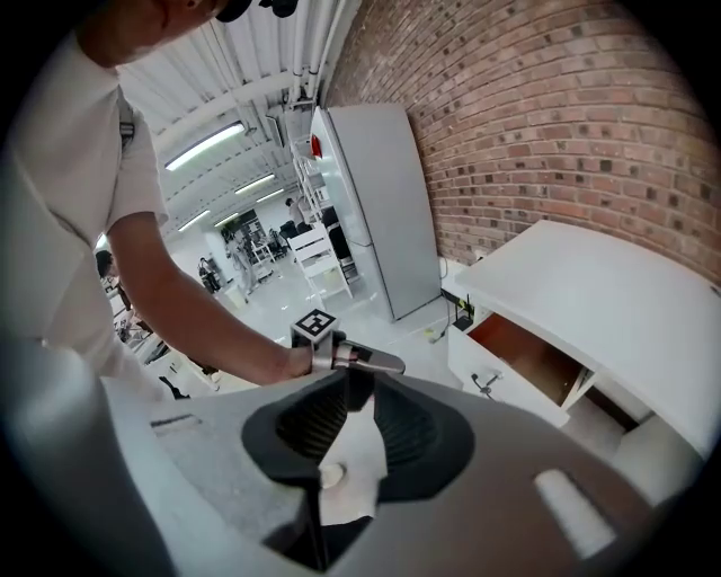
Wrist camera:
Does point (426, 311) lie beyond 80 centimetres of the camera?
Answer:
Yes
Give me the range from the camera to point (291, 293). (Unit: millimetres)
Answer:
The camera is separated from point (291, 293) by 2706 millimetres.
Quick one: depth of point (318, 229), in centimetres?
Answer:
The depth of point (318, 229) is 154 centimetres.
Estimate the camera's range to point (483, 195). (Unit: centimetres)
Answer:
The depth of point (483, 195) is 72 centimetres.
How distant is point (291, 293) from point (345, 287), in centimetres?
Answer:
Straight-line distance, point (345, 287) to point (291, 293): 126 centimetres.
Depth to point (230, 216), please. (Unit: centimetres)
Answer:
Point (230, 216) appears at a camera distance of 407 centimetres.
